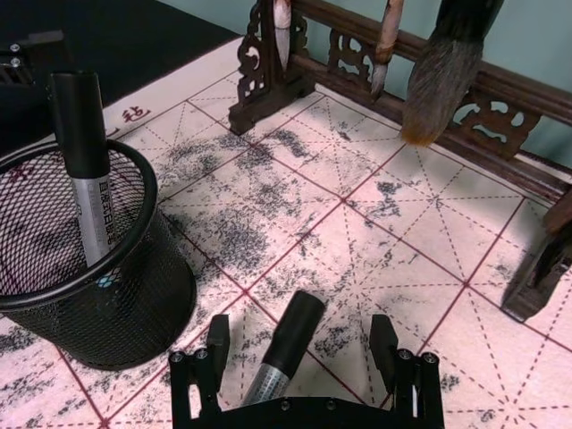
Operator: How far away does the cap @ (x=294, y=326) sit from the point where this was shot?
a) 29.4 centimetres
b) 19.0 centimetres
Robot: b
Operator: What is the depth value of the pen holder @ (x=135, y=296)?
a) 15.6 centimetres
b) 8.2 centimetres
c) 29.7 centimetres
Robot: a
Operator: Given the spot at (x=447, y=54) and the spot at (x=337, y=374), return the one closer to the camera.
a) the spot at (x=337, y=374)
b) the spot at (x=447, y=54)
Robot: b
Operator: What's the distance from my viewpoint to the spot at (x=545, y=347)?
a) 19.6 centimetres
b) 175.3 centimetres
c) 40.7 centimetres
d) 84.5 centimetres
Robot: a
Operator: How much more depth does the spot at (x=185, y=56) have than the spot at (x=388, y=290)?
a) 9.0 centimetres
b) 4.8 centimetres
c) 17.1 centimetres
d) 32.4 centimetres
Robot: c
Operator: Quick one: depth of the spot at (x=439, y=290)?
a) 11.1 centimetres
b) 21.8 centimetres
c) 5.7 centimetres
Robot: b
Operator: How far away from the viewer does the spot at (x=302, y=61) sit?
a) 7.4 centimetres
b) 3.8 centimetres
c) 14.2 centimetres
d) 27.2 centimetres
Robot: d
